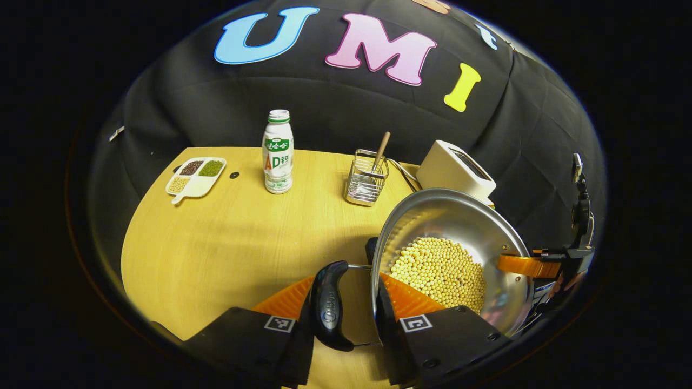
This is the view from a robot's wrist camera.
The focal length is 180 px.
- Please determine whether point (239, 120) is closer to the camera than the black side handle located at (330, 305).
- Nope
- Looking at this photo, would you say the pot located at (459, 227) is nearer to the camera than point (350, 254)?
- Yep
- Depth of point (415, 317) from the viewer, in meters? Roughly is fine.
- Around 0.06 meters
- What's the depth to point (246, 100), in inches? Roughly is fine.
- Around 16 inches
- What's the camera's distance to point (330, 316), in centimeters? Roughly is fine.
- Around 8 centimeters
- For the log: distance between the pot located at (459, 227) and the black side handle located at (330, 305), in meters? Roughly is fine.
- Around 0.24 meters
